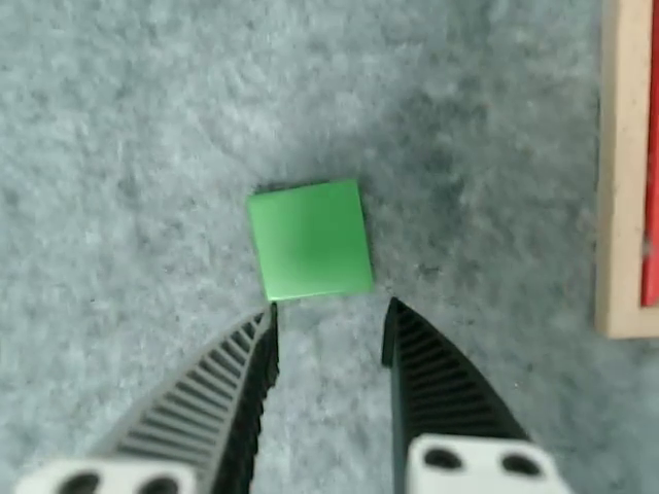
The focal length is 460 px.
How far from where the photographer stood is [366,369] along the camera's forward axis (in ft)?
0.525

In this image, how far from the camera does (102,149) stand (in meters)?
0.153

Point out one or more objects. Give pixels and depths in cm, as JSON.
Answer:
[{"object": "green square", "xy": [312, 238], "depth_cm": 14.4}]

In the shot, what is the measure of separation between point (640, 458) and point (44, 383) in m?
0.212

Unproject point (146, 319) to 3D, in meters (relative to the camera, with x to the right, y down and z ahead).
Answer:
(-0.062, 0.024, 0.162)

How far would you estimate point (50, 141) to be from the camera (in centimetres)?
15.3

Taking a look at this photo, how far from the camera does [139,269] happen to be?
0.159 m

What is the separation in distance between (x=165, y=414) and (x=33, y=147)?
11.4 cm

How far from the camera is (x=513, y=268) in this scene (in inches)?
5.95

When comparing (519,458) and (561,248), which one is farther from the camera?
(561,248)

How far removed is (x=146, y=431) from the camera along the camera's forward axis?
0.269 feet

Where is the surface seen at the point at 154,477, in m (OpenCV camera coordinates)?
(-0.026, 0.034, 0.070)

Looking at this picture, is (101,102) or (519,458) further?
(101,102)

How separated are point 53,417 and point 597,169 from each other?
205mm

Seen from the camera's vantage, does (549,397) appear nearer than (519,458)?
No

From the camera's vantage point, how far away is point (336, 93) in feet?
0.479

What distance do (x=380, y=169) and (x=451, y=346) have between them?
6.5 centimetres

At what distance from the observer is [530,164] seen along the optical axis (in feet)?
0.480
